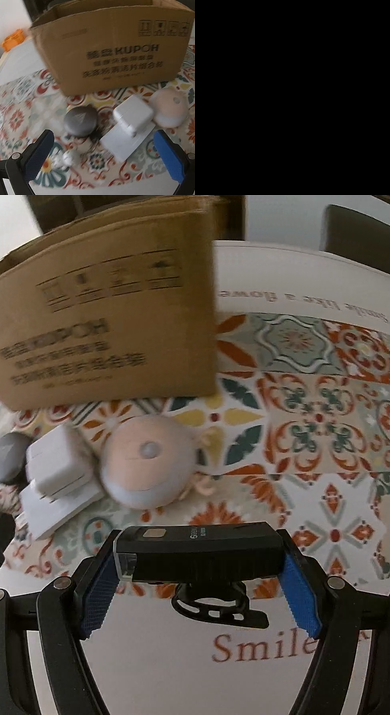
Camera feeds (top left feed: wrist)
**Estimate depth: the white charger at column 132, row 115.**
around 15.2 cm

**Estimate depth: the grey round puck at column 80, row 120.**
around 18.2 cm

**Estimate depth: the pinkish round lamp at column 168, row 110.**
around 16.0 cm

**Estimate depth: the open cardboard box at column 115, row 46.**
around 14.7 cm

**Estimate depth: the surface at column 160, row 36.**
around 13.2 cm

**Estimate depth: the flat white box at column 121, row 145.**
around 16.0 cm

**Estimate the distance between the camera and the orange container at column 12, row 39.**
around 103.4 cm

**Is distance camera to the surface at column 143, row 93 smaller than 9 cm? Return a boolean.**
false

